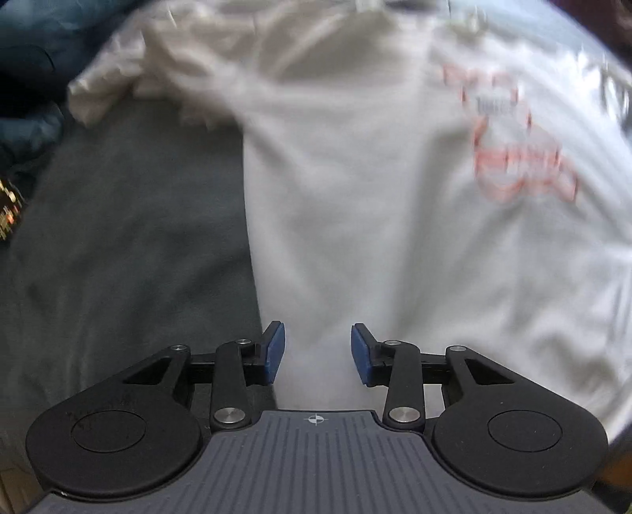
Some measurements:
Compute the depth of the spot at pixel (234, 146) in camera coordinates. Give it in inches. 8.3 in
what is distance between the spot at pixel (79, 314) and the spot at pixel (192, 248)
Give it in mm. 117 mm
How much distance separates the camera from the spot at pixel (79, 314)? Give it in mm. 175 mm
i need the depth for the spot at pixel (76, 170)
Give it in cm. 22.0 cm
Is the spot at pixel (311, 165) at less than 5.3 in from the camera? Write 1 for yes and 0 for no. 0
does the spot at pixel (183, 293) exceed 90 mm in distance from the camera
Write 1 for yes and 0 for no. 1
